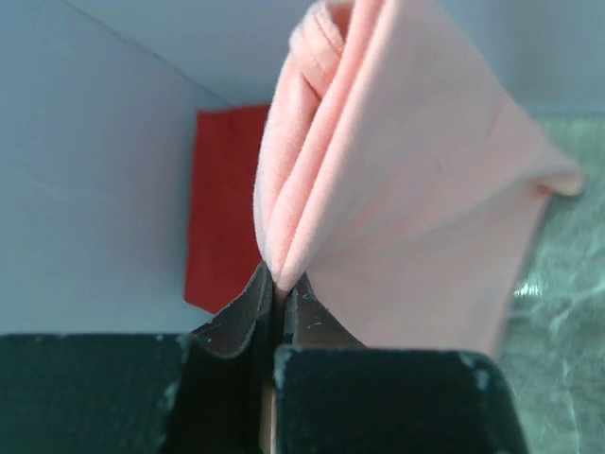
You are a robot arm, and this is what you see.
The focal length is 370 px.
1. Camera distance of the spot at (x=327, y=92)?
About 126 mm from the camera.
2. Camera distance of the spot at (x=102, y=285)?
About 376 mm from the camera.
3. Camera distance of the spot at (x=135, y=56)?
About 365 mm from the camera.
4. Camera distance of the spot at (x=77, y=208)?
About 345 mm from the camera.
